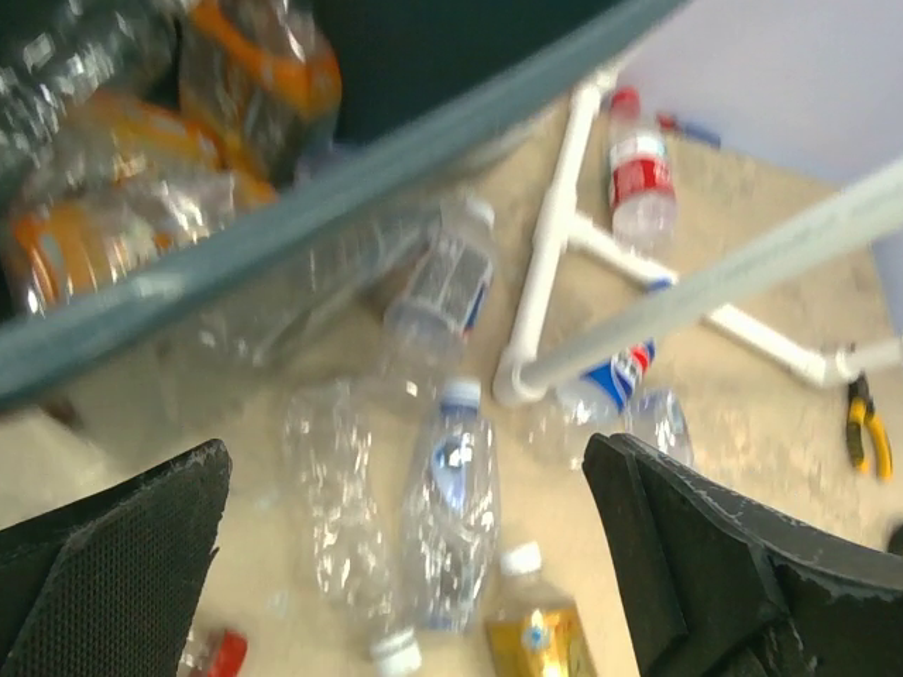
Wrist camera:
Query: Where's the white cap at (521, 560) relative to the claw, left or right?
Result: right
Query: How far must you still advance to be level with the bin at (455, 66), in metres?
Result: 0.281 m
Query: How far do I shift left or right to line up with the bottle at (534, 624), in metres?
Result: right 0.063 m
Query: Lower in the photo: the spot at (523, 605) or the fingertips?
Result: the spot at (523, 605)
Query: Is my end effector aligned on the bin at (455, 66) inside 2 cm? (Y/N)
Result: N
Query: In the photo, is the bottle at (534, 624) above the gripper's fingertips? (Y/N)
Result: N
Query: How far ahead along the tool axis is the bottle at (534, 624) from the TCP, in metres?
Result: 0.050 m
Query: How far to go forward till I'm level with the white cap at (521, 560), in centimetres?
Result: 9.2 cm
